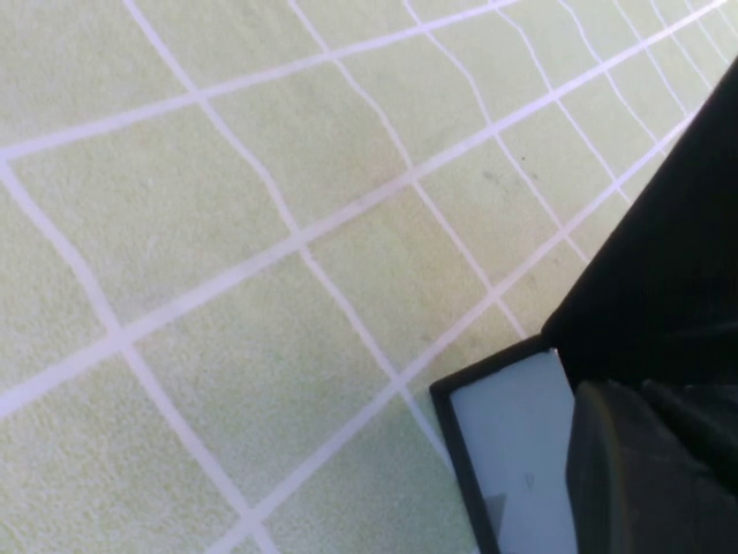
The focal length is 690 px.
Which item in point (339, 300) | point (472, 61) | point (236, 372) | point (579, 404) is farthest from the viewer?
point (472, 61)

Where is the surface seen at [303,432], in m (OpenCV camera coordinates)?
(-0.012, 0.029, 0.137)

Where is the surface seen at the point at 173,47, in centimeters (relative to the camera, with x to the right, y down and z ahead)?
(-4.3, -5.4, 15.8)

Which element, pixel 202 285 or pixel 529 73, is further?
pixel 529 73

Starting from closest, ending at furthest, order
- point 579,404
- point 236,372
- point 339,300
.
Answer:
point 579,404
point 236,372
point 339,300

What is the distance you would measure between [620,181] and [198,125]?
0.545 ft

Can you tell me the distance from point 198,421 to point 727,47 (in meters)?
0.39

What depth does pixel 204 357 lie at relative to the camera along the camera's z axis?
0.13m

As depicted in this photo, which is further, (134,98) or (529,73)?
(529,73)

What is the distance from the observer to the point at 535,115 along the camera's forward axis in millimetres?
239

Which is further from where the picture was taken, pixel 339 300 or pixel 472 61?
pixel 472 61

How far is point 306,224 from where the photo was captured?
0.16 m

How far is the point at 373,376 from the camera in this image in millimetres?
153

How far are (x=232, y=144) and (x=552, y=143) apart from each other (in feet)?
0.41

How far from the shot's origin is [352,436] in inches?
5.64

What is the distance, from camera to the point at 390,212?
17.7 centimetres

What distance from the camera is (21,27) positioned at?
0.454ft

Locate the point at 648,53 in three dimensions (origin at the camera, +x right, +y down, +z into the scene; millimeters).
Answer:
(129, -106, 318)

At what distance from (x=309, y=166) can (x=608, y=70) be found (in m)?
0.17

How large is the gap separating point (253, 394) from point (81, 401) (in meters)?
0.03

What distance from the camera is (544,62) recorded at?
0.842 feet

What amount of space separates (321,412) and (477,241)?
7.6 centimetres

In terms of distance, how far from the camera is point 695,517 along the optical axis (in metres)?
0.07
